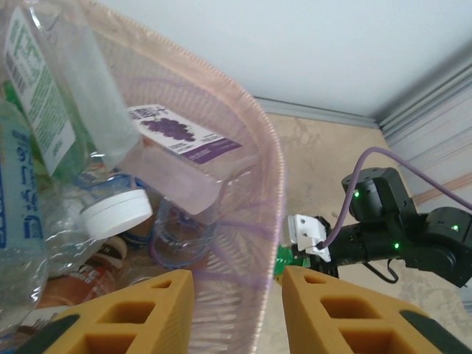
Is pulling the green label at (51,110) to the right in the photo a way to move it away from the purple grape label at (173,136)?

no

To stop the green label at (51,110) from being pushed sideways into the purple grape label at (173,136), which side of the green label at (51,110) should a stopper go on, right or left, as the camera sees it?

right

